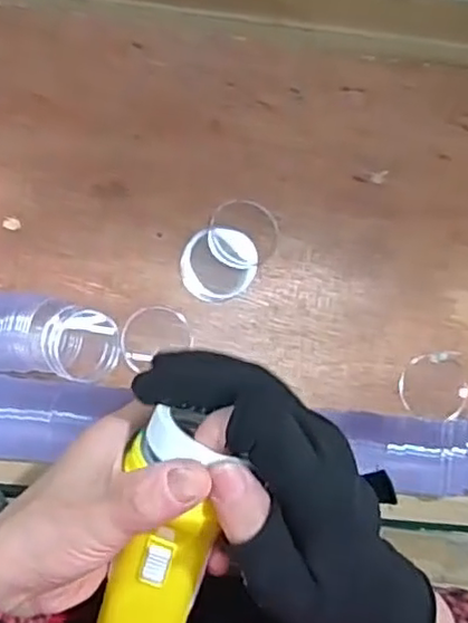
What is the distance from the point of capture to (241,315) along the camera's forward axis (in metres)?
0.45

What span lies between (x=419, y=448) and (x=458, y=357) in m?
0.08

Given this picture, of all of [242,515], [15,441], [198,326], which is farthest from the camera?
[198,326]

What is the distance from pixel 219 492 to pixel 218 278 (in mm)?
201

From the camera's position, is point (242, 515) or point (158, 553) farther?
point (158, 553)

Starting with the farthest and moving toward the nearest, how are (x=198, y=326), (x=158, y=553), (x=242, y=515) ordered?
(x=198, y=326)
(x=158, y=553)
(x=242, y=515)

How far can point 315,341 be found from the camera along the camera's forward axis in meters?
0.46

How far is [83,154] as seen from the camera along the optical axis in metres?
0.44

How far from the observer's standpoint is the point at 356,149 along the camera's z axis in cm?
47.6

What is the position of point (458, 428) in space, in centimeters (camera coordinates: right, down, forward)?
(13.1, 7.0, 43.2)

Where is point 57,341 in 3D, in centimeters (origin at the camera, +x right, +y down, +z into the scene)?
(-10.5, 1.8, 40.0)

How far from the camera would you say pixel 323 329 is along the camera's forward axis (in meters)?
0.46

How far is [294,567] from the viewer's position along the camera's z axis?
274 millimetres

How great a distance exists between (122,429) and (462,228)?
0.29m

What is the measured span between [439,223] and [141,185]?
0.20 meters

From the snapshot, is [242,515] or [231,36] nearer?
[242,515]

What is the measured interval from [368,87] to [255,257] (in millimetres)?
140

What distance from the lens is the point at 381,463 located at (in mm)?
414

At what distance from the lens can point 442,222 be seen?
0.48 meters

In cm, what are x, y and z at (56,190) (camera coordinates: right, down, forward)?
(-11.4, -7.7, 43.1)

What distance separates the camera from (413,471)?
1.369ft

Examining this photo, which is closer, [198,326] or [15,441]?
[15,441]

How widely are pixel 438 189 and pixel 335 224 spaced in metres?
0.07
